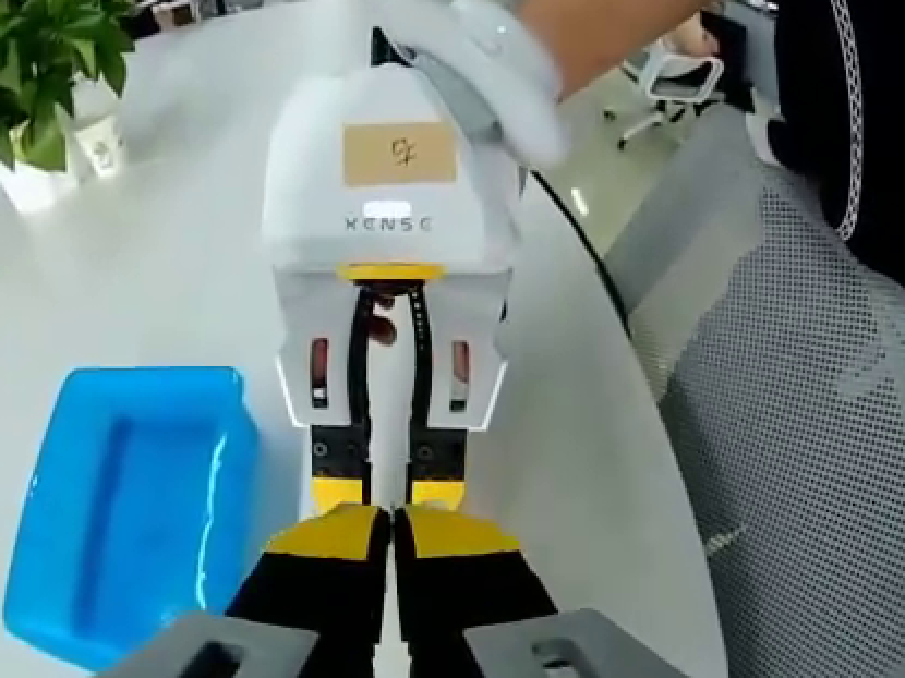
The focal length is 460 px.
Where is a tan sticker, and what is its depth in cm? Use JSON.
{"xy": [391, 153], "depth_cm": 9.6}
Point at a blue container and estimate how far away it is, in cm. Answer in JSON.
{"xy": [140, 498], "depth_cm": 22.6}
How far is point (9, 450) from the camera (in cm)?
24.5
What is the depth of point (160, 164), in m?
0.518
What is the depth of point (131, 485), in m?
0.231
